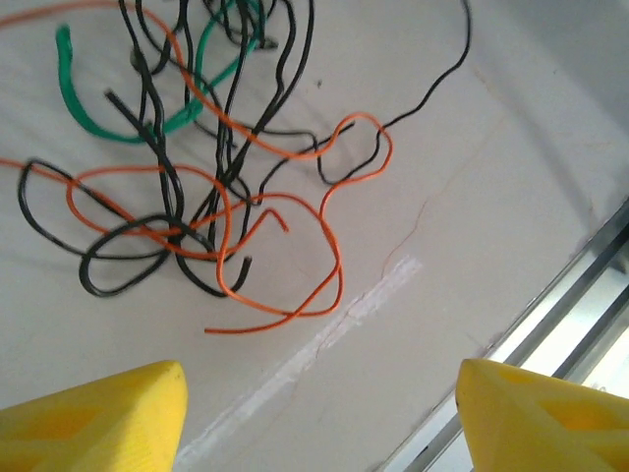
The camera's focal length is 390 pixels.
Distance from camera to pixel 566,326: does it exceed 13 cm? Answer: yes
